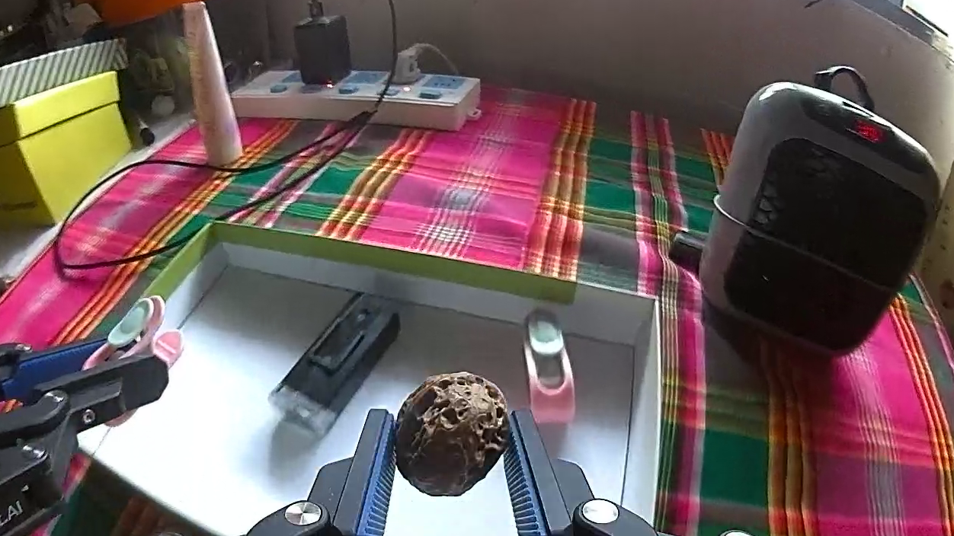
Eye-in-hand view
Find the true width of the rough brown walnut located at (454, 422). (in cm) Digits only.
2.7

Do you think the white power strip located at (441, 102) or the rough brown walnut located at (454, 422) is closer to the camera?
rough brown walnut

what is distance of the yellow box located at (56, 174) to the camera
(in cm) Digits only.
31.8

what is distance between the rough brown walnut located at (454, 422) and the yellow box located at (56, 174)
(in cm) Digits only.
45.3

